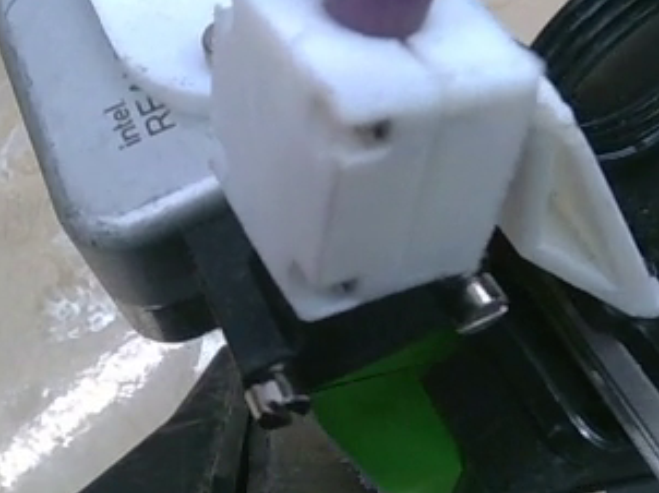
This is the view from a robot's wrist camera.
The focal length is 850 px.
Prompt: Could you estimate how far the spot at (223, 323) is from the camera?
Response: Roughly 7.0 centimetres

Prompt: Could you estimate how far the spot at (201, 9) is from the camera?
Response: Roughly 7.8 centimetres

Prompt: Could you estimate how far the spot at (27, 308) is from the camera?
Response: Roughly 29.3 centimetres

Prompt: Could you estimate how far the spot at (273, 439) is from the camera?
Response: Roughly 10.2 centimetres

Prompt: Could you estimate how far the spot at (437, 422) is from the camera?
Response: Roughly 18.0 centimetres

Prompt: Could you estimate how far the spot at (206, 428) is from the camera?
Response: Roughly 10.5 centimetres

